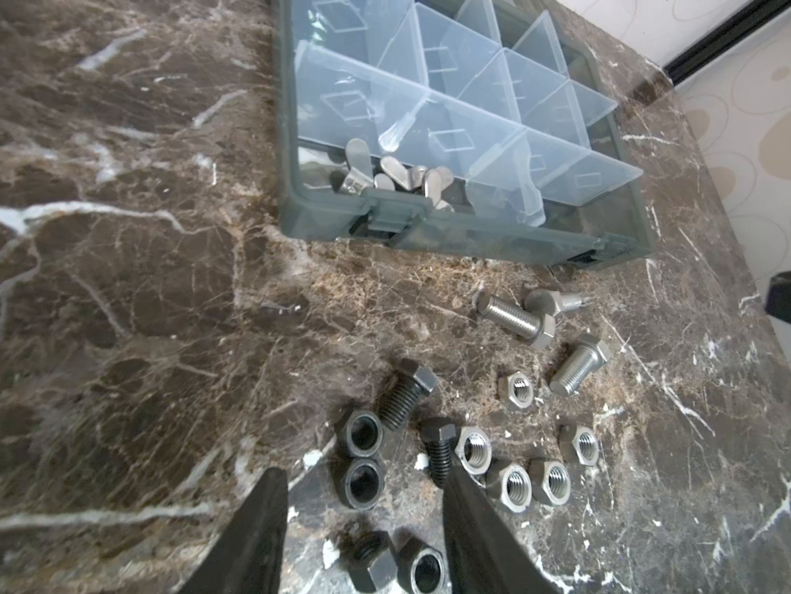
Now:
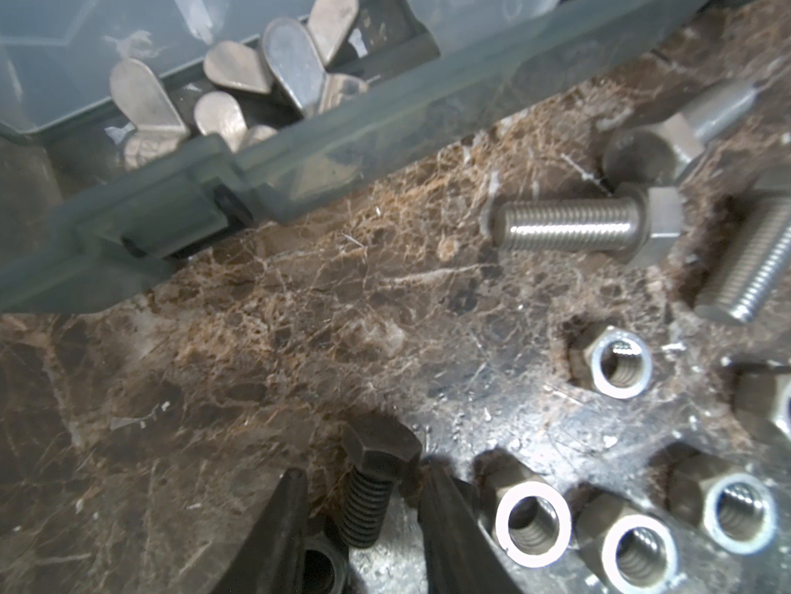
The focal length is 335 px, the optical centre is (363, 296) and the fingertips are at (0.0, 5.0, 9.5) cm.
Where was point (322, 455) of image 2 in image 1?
[374, 377]
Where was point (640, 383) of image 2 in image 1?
[527, 402]
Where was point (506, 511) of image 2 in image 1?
[464, 440]
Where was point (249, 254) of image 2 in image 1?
[366, 254]
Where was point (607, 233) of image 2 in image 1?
[526, 327]
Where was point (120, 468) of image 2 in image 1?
[258, 330]
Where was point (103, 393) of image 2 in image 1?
[263, 282]
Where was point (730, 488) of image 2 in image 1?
[554, 472]
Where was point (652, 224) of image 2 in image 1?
[544, 328]
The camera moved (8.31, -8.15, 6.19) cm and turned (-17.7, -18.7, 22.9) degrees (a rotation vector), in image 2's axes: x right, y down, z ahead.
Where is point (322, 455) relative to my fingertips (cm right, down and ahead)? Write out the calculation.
Match in image 1: (374, 377)
Lens distortion: small
Without the rotation = (374, 377) rotated by (17.7, 18.7, -22.9) degrees = (497, 242)
Disparity in y = 242 − 455 = -213 px
Pixels from centre = 242 − 296 = -54 px
Depth = (focal length × move down − pixels from centre × move ahead) ÷ disparity = (335 × (-8.15) − (-54) × 6.19) ÷ (-213) = (-2730.25 − (-334.26)) ÷ (-213) = -2395.99 ÷ (-213) = 11.2 cm
Right of the camera ≈ -1.4 cm
Down from the camera ≈ 5.0 cm
From the fingertips = (right, down, depth) − fingertips = (-1.4, 5.0, 11.2) − (0.0, 5.0, 9.5) = (-1.4, 0.0, 1.7) cm
Is that point where the fingertips would close? no
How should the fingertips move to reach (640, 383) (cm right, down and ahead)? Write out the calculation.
Match in image 1: (527, 402)
Lens distortion: small
Without the rotation = (527, 402) rotated by (17.7, 18.7, -22.9) degrees = (704, 196)
Disparity in y = 196 − 383 = -187 px
Pixels from centre = 196 − 296 = -100 px
Depth = (focal length × move down − pixels from centre × move ahead) ÷ disparity = (335 × (-8.15) − (-100) × 6.19) ÷ (-187) = (-2730.25 − (-619)) ÷ (-187) = -2111.25 ÷ (-187) = 11.3 cm
Right of the camera = (x − centre x) × depth ÷ focal length = (640 − 363) × 11.3 ÷ 335 = 9.3 cm
Down from the camera = (y − centre y) × depth ÷ focal length = (383 − 296) × 11.3 ÷ 335 = 2.9 cm
From the fingertips = (right, down, depth) − fingertips = (9.3, 2.9, 11.3) − (0.0, 5.0, 9.5) = (9.3, -2.1, 1.8) cm
Is that point where the fingertips would close? no
